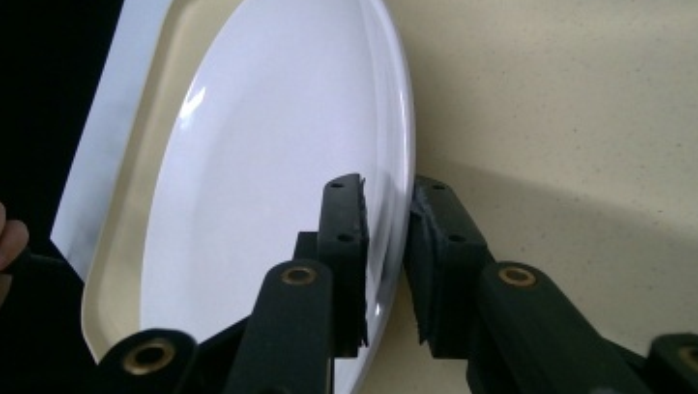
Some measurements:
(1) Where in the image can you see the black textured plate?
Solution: I can't answer that: there isn't a black textured plate in the photo.
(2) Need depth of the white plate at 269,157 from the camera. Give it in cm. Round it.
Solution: Relative to the camera, the white plate at 269,157 sits at a depth of 20 centimeters.
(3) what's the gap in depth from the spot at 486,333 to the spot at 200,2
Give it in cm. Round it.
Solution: Seen from the camera, the spot at 200,2 lies further off than the spot at 486,333 by about 23 centimeters.
